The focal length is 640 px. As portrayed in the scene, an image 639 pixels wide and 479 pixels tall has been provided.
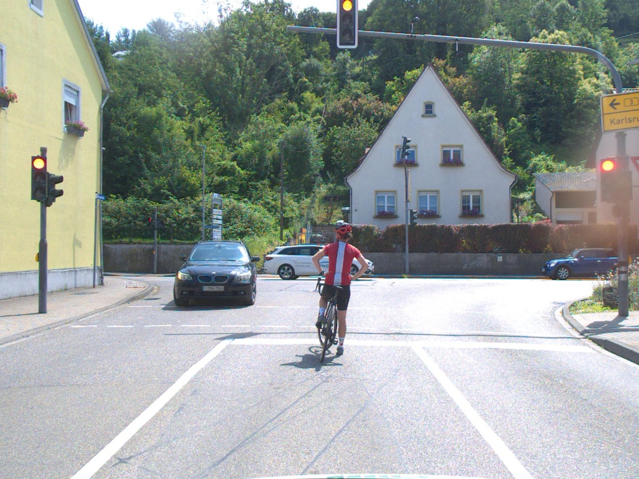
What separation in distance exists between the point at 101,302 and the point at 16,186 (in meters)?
3.47

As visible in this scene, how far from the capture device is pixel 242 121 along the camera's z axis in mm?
71407

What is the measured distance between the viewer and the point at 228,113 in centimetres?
6982

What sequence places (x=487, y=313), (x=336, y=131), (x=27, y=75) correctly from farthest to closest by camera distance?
(x=336, y=131) > (x=27, y=75) > (x=487, y=313)

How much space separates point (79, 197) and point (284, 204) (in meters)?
33.5

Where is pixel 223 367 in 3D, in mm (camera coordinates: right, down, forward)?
(-1144, 1449, 7707)

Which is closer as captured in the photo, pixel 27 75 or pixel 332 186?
pixel 27 75

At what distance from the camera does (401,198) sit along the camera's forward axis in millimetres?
38843

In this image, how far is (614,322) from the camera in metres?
11.7

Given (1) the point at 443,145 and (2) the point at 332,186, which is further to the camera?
(2) the point at 332,186

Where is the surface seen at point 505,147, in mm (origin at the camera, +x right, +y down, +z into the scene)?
(20027, -9483, 68818)

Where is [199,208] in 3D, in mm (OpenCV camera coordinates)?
(-7007, -1729, 37852)

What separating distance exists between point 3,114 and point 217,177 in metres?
33.2

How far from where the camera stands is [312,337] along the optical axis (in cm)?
998

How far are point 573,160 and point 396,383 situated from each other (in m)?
68.3

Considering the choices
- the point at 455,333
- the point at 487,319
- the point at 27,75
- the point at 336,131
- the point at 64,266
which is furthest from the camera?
the point at 336,131

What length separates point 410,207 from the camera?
38.8m

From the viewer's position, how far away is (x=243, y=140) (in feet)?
188

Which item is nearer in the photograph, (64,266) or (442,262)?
(64,266)

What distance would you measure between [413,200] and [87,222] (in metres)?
22.7

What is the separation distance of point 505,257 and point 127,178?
2761cm

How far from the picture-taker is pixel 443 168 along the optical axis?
38613mm

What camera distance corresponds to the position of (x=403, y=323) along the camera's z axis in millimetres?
11639
